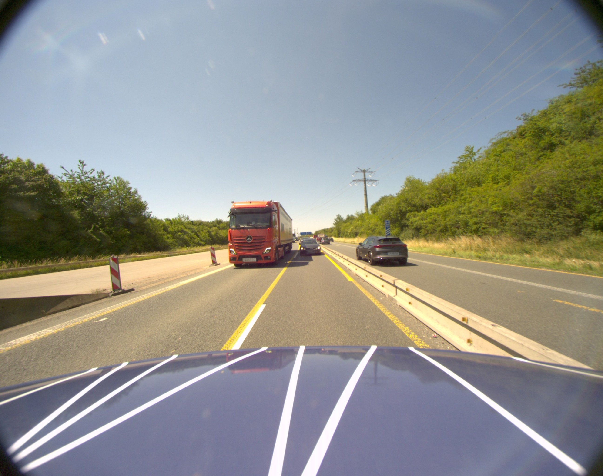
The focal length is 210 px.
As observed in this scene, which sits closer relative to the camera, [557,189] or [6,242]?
[557,189]

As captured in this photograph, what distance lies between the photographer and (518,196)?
1329 cm

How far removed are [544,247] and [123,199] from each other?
50880 mm

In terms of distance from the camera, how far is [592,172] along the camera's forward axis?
9.76 m

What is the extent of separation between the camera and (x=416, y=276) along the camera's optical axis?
8.40m

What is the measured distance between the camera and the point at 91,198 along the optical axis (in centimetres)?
3304

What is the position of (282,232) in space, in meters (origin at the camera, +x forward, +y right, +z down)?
(15.32, -1.48, -0.59)

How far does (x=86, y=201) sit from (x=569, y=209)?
52862 millimetres

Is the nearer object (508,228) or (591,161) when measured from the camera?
(591,161)

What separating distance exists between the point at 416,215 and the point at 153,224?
43.6m

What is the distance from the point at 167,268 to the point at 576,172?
25074 millimetres

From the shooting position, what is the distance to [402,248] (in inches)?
326

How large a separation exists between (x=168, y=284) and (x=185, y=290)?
5.62 ft

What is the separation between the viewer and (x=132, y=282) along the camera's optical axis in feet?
34.3

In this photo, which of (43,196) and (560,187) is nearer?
(560,187)

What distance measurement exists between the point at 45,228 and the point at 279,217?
30270 mm

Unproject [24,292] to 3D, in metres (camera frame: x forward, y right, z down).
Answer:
(10.08, -13.25, 2.47)

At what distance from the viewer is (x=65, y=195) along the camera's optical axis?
27.1 m

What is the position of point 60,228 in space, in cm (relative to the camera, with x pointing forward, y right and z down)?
(2538, -2904, -144)

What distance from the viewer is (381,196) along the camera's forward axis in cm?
5828

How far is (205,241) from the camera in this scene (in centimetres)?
5802

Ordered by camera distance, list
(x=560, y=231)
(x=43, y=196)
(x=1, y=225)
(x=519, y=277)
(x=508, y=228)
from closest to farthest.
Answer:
(x=519, y=277) → (x=560, y=231) → (x=508, y=228) → (x=1, y=225) → (x=43, y=196)

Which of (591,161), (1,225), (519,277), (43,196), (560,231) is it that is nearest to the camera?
(519,277)
